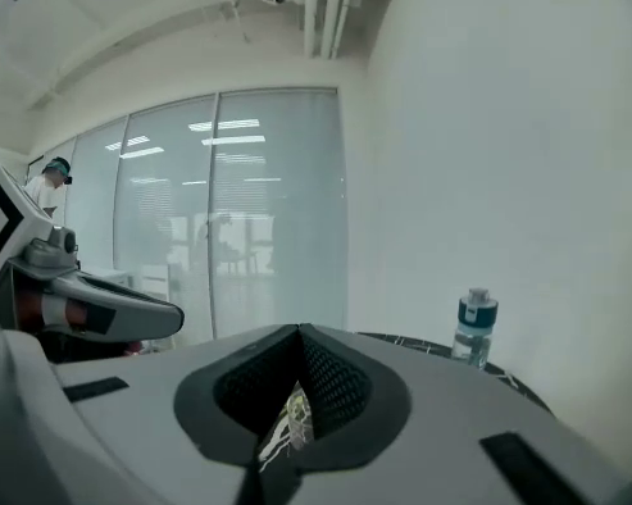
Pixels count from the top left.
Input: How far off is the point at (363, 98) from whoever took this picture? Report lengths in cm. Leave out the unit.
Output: 134.6
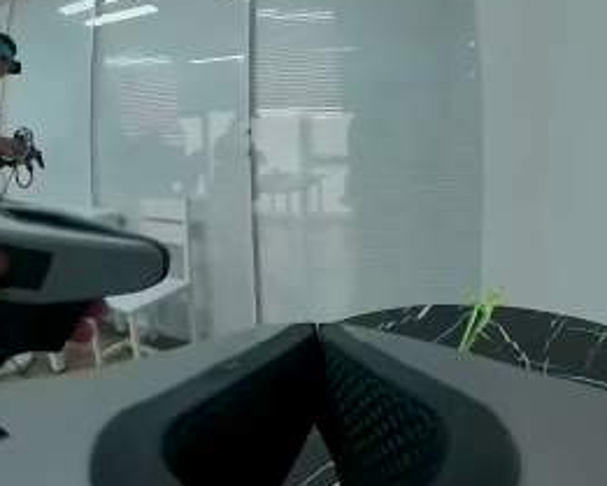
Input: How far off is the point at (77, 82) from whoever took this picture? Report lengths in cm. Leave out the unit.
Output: 192.5
